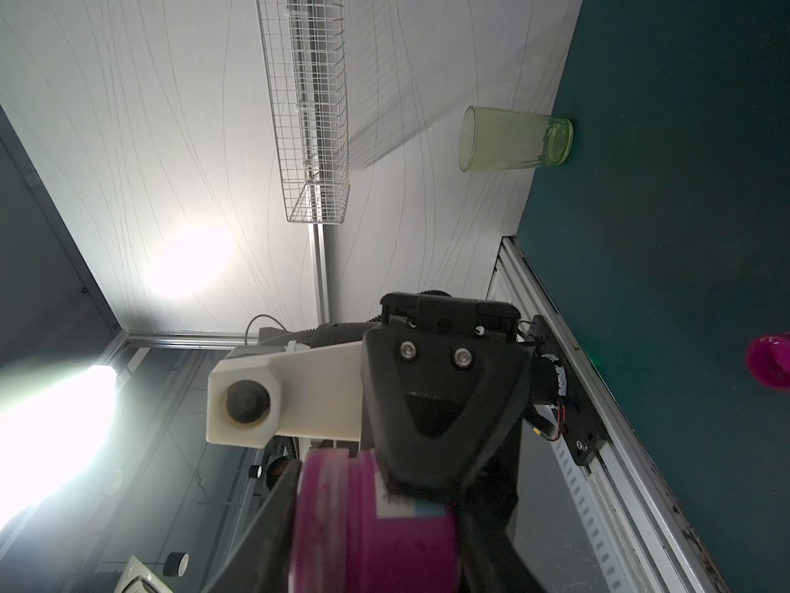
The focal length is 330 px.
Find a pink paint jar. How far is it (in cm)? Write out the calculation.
Position in the image: (342, 522)
Edges: (295, 520), (454, 520)
Size in the image = 454 - 295 = 159 px
Real size ~ 3.4 cm
Depth = focal length * real size / size in the image = 330 * 3.4 / 159 = 7.1 cm
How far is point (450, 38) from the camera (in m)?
0.528
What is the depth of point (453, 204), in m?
0.677
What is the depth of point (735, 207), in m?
0.249
